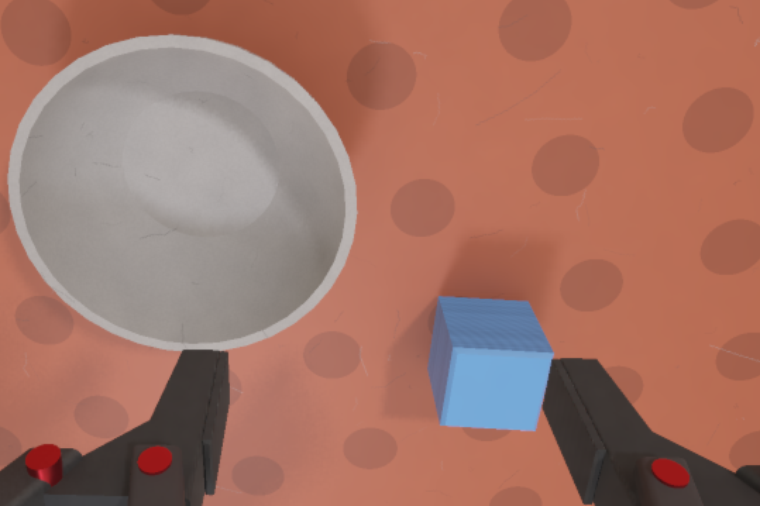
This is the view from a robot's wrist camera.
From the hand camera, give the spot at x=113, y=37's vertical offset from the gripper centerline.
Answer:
Offset is 3.9cm up.
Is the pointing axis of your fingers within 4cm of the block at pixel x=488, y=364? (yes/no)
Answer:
No.
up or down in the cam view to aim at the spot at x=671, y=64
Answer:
Up in the wrist-cam view.
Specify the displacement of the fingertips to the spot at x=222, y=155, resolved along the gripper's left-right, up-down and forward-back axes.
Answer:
4.1cm left, 0.4cm up and 9.4cm forward, gripper frame.
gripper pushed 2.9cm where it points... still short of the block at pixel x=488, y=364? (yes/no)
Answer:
Yes.
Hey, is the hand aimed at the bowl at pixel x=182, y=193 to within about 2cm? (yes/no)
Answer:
No.
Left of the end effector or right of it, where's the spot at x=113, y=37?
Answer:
It's left for the spot at x=113, y=37.
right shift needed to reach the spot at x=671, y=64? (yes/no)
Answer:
Yes.
